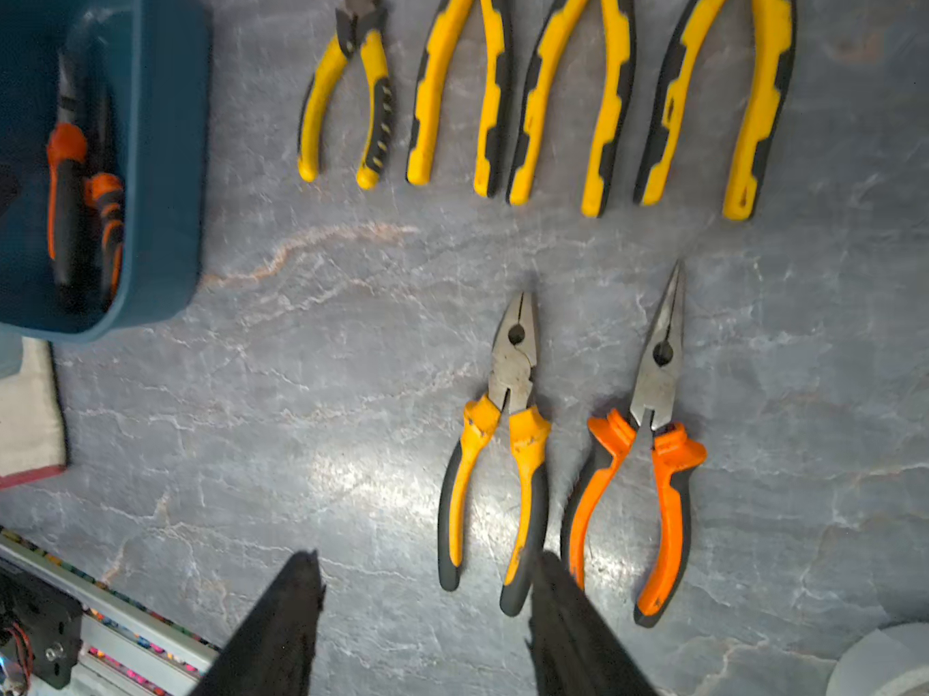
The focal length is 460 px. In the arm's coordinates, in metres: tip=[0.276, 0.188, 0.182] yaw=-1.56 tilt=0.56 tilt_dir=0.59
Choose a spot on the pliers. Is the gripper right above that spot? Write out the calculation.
Pliers: pixel (516, 363)
Where the gripper would land: (515, 426)
Error right in the picture ≈ -0.001 m
Error up in the picture ≈ 0.030 m
Picture right, in the arm's axes = (cos(yaw), sin(yaw)) = (cos(-1.56), sin(-1.56)) = (0.011, -1.000)
Picture up, in the arm's axes = (-sin(yaw), cos(yaw)) = (1.000, 0.011)
Move = error right · picture right + error up · picture up = -0.001 · (0.011, -1.000) + 0.030 · (1.000, 0.011) = (0.030, 0.001) m
Goal = tip + move = (0.276, 0.188) + (0.030, 0.001) = (0.306, 0.189) m
Distance to move = √(0.030² + 0.001²) = 0.030 m
Lined up (within 0.02 m)? 0.030 ≥ 0.02, so no
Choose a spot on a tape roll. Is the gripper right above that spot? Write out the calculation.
Tape roll: pixel (895, 674)
Where the gripper would land: (515, 426)
Error right in the picture ≈ 0.154 m
Error up in the picture ≈ -0.083 m
Picture right, in the arm's axes = (cos(yaw), sin(yaw)) = (cos(-1.56), sin(-1.56)) = (0.011, -1.000)
Picture up, in the arm's axes = (-sin(yaw), cos(yaw)) = (1.000, 0.011)
Move = error right · picture right + error up · picture up = 0.154 · (0.011, -1.000) + (-0.083) · (1.000, 0.011) = (-0.081, -0.155) m
Goal = tip + move = (0.276, 0.188) + (-0.081, -0.155) = (0.195, 0.033) m
Distance to move = √((-0.081)² + (-0.155)²) = 0.175 m
Lined up (within 0.02 m)? 0.175 ≥ 0.02, so no
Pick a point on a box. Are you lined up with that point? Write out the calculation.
Box: pixel (165, 135)
Where the gripper would land: (515, 426)
Error right in the picture ≈ -0.212 m
Error up in the picture ≈ 0.156 m
Picture right, in the arm's axes = (cos(yaw), sin(yaw)) = (cos(-1.56), sin(-1.56)) = (0.011, -1.000)
Picture up, in the arm's axes = (-sin(yaw), cos(yaw)) = (1.000, 0.011)
Move = error right · picture right + error up · picture up = -0.212 · (0.011, -1.000) + 0.156 · (1.000, 0.011) = (0.154, 0.214) m
Goal = tip + move = (0.276, 0.188) + (0.154, 0.214) = (0.430, 0.402) m
Distance to move = √(0.154² + 0.214²) = 0.264 m
Lined up (within 0.02 m)? 0.264 ≥ 0.02, so no
